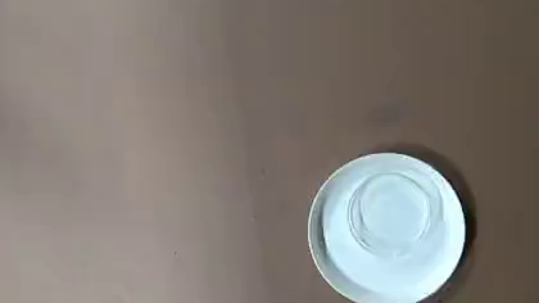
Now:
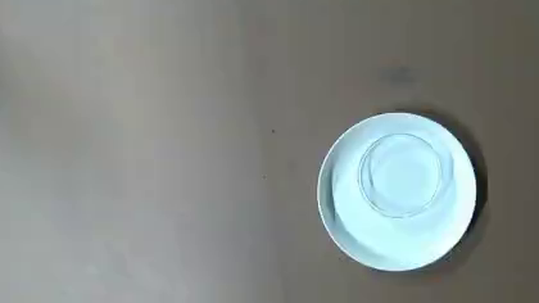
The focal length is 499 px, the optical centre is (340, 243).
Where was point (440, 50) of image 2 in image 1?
[426, 90]
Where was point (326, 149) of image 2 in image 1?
[315, 191]
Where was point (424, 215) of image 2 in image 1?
[414, 251]
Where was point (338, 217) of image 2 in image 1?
[329, 257]
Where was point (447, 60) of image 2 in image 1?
[433, 100]
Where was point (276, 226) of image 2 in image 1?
[268, 265]
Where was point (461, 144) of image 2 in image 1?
[448, 181]
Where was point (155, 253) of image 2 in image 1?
[150, 293]
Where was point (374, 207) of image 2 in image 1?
[364, 246]
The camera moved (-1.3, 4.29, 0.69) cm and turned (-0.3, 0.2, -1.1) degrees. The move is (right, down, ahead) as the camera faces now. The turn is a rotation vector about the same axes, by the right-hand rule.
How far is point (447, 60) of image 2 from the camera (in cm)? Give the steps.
Match in image 1: (433, 100)
Lens distortion: small
Without the rotation = (433, 100) rotated by (0.3, -0.2, 1.1) degrees = (434, 99)
Parallax in y = 99 − 60 = 39 px
Pixels from centre = 99 − 243 = -144 px
Depth = (focal length × move down − pixels from centre × move ahead) ÷ parallax = (499 × 4.29 − (-144) × 0.69) ÷ 39 = (2140.71 − (-99.36)) ÷ 39 = 2240.07 ÷ 39 = 57.4 cm
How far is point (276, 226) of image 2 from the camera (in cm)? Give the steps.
Match in image 1: (268, 265)
Lens distortion: small
Without the rotation = (268, 265) rotated by (0.3, -0.2, 1.1) degrees = (266, 261)
Parallax in y = 261 − 226 = 35 px
Pixels from centre = 261 − 243 = 18 px
Depth = (focal length × move down − pixels from centre × move ahead) ÷ parallax = (499 × 4.29 − 18 × 0.69) ÷ 35 = (2140.71 − 12.42) ÷ 35 = 2128.29 ÷ 35 = 60.8 cm
